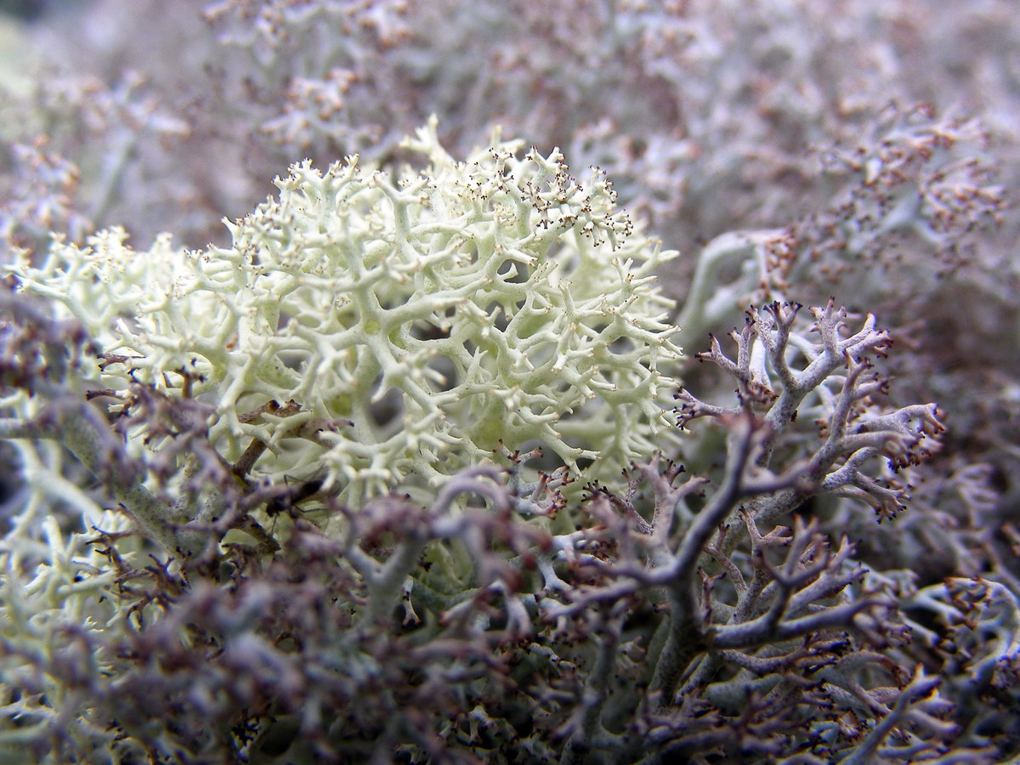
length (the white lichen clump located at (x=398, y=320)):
5cm
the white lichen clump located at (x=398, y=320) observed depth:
7cm
